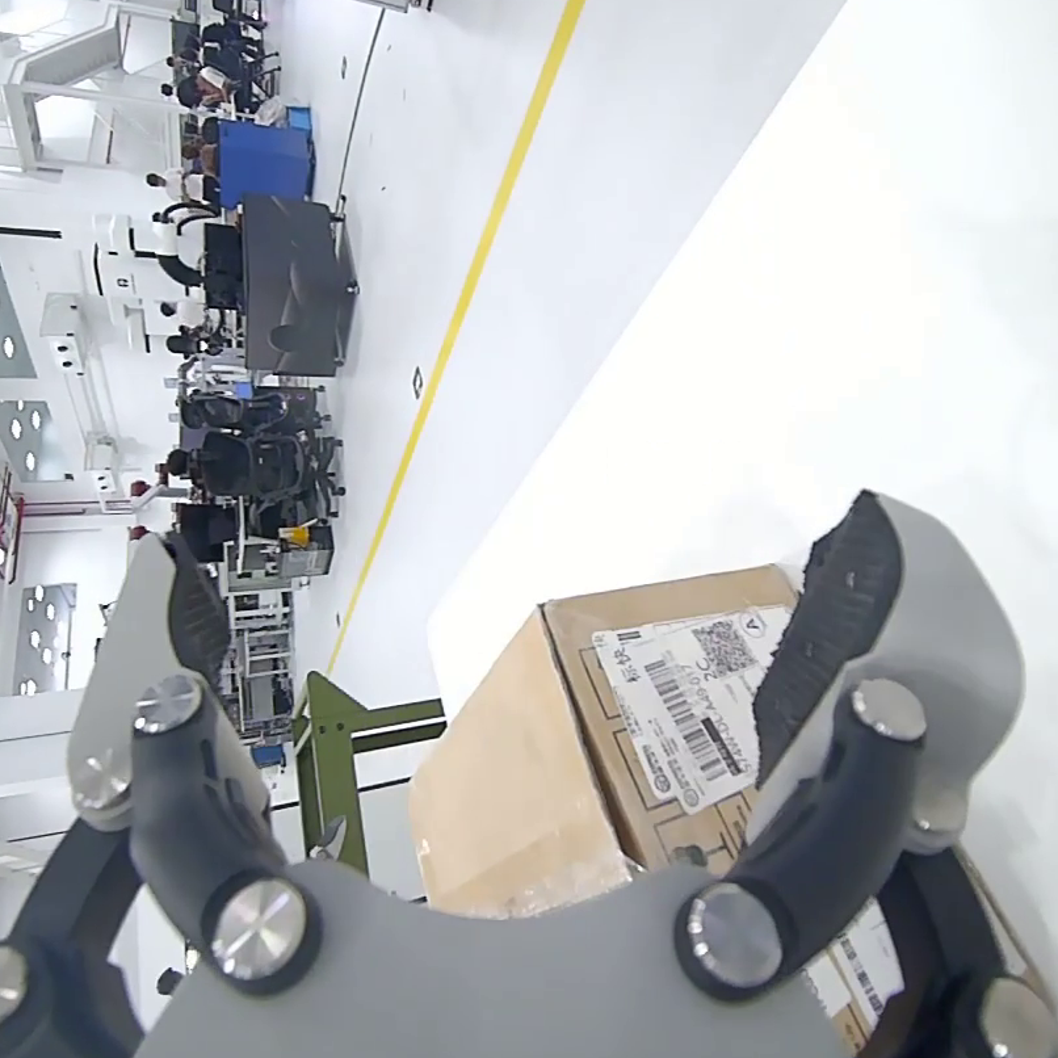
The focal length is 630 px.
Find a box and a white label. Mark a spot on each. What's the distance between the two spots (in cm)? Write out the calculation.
Box: at (592, 764), depth ≈ 26.8 cm
White label: at (685, 677), depth ≈ 28.9 cm
Gap in the image plane ≈ 5.6 cm
Depth gap = 28.9 - 26.8 = 2.1 cm
Distance = sqrt(gap in the image plane^2 + depth gap^2) = sqrt(5.6^2 + 2.1^2) = 6.0 cm
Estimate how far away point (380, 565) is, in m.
3.49
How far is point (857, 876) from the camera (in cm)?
6.2
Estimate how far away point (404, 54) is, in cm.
291.4
